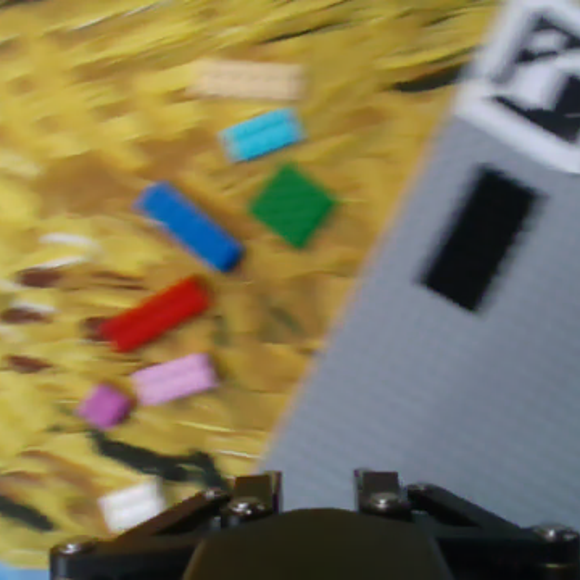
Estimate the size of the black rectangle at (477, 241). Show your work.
Real span ≈ 6.2 cm
Endpoints: (447, 296), (512, 180)
Span in the image = √((512 - 447)² + (296 - 180)²) = 133 px
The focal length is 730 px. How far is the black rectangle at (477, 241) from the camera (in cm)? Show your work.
Depth = focal length · real span / span in the image = 730 · 6.2 / 133 = 34.0 cm
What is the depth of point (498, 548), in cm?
13.2
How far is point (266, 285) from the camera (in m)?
0.339
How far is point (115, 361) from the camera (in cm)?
33.9
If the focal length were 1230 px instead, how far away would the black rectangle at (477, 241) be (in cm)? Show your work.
Depth = focal length · real span / span in the image = 1230 · 6.2 / 133 = 57.3 cm
